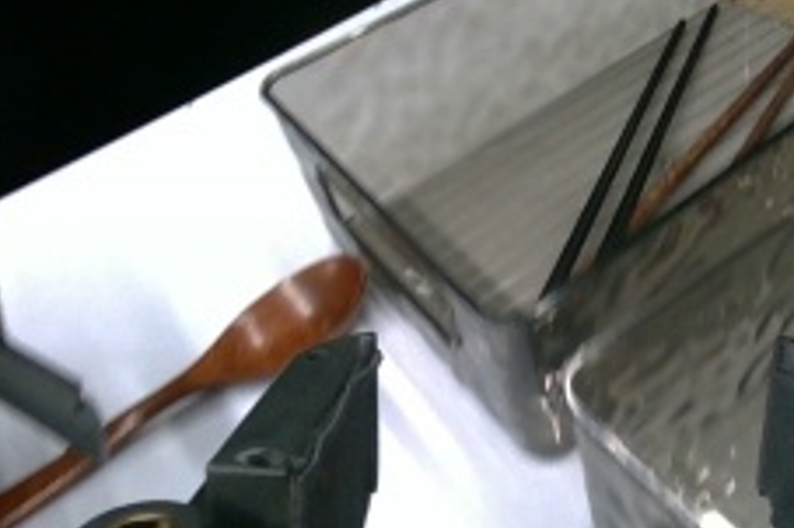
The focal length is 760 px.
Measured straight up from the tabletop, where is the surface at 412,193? ~0 mm.
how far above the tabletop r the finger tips ~128 mm.
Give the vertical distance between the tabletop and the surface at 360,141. ~35 mm.
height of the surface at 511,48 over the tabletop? ~37 mm.
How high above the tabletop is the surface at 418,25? ~68 mm.
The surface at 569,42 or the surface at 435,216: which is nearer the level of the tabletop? The surface at 435,216.
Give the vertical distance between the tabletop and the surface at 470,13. ~60 mm.
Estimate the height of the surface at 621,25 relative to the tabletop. ~17 mm.
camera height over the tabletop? ~221 mm.
